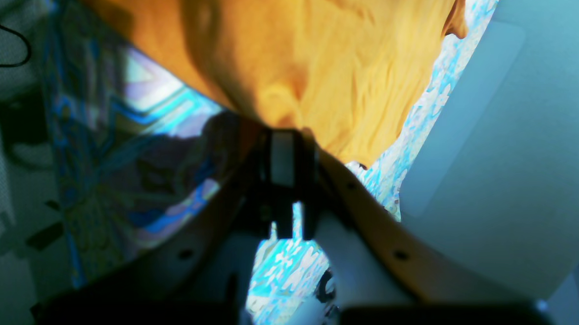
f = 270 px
point column 85, row 127 depth estimate - 10.6 centimetres.
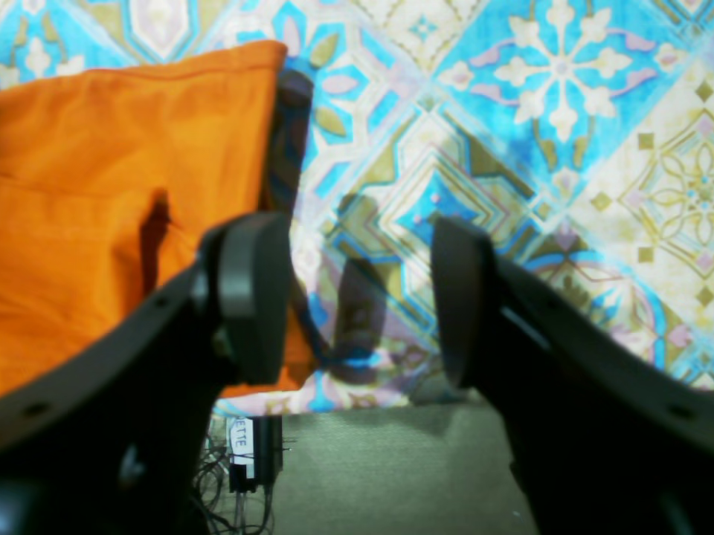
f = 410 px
point column 512, row 189 depth estimate - 18.7 centimetres.
